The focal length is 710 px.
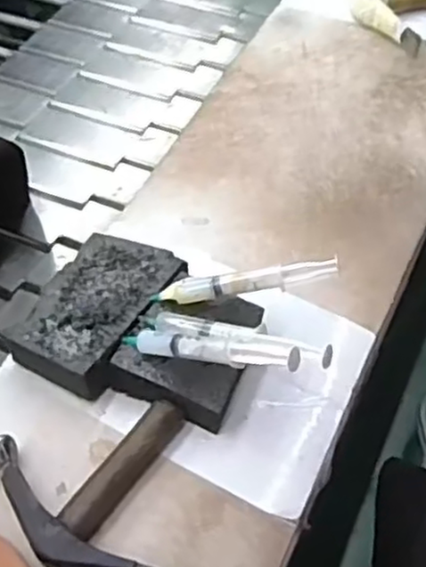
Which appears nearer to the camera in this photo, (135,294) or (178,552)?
(178,552)

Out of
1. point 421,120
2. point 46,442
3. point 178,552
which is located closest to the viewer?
point 178,552

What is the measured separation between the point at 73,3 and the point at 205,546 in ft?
2.54

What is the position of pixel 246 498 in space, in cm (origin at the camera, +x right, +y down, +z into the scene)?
(2.3, 14.7, 47.3)

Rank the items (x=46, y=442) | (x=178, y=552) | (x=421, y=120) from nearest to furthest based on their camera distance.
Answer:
(x=178, y=552) → (x=46, y=442) → (x=421, y=120)

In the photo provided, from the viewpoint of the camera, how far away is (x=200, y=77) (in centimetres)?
87.3

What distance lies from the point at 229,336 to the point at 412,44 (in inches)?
18.78

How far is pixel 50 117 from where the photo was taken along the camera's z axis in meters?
0.83

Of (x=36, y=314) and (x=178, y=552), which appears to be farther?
(x=36, y=314)

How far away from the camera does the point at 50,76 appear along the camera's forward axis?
2.873ft

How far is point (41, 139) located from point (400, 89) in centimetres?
38.7

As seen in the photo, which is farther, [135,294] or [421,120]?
[421,120]

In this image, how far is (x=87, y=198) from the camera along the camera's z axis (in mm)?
737

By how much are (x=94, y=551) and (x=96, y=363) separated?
0.13 metres

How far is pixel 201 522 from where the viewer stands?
0.46 metres

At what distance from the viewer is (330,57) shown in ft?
2.60

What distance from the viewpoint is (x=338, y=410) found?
1.694 feet

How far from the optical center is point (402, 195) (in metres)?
0.66

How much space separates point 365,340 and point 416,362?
0.90 m

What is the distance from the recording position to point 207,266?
0.60 metres

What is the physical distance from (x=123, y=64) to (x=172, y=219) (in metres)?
0.34

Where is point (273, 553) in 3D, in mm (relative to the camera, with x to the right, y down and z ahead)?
(39, 173, 442)

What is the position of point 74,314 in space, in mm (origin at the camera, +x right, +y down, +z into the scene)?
(-104, 24, 535)
